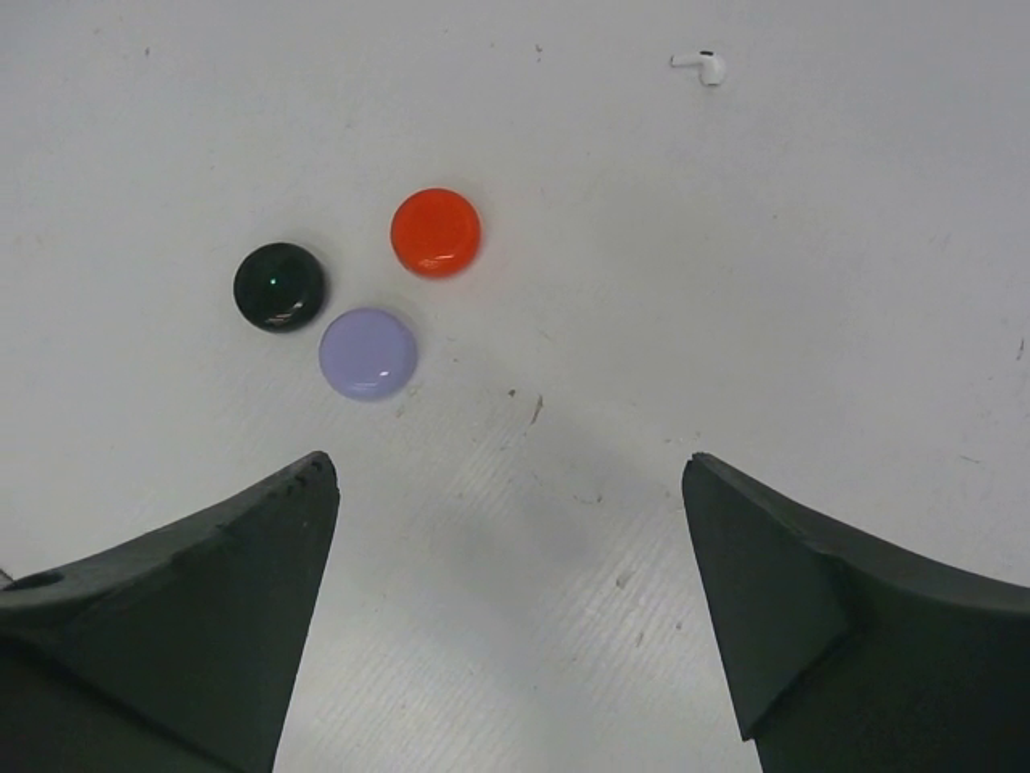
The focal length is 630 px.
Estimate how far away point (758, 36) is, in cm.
37.1
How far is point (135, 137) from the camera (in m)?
0.365
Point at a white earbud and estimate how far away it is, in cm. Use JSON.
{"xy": [710, 63], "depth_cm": 35.8}
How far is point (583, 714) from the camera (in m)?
0.310
